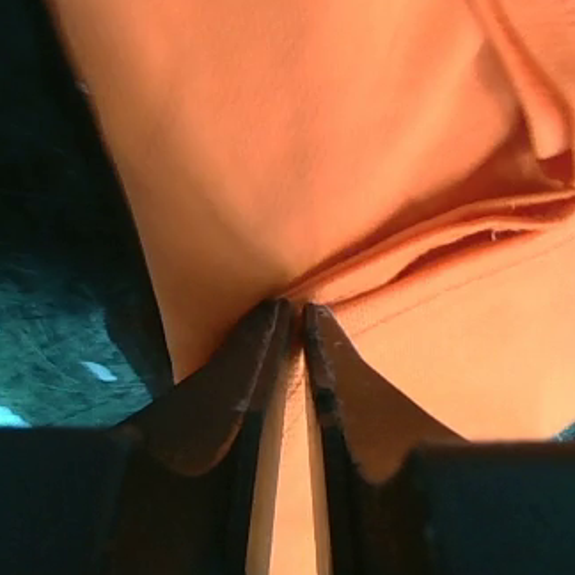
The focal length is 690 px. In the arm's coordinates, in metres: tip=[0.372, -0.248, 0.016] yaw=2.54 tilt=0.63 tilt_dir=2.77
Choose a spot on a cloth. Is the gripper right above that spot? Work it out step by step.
Cloth: pixel (419, 52)
Where the gripper would land: (288, 316)
Offset right in the image ~ 0.026 m
Offset up in the image ~ 0.056 m
Image right, in the arm's axes = (cos(yaw), sin(yaw)) = (cos(2.54), sin(2.54)) = (-0.824, 0.566)
Image up, in the arm's axes = (-sin(yaw), cos(yaw)) = (-0.566, -0.824)
Move = offset right * image right + offset up * image up = 0.026 * (-0.824, 0.566) + 0.056 * (-0.566, -0.824) = (-0.053, -0.031) m
Target = tip + move = (0.372, -0.248) + (-0.053, -0.031) = (0.319, -0.279) m
Distance to move = sqrt((-0.053)**2 + (-0.031)**2) = 0.061 m
Lined up (within 0.02 m)? 0.061 >= 0.02, so no
